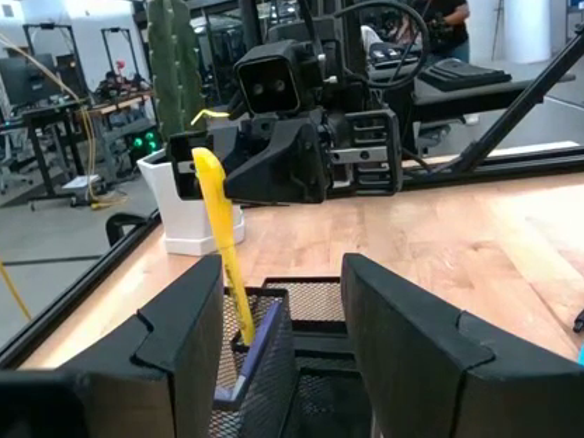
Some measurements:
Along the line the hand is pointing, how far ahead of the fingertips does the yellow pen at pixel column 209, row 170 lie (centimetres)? About 18.2 centimetres
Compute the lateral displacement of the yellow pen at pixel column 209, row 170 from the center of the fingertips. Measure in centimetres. 2.8 centimetres left
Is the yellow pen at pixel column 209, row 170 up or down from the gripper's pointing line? Down
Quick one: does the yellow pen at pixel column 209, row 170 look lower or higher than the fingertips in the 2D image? Higher
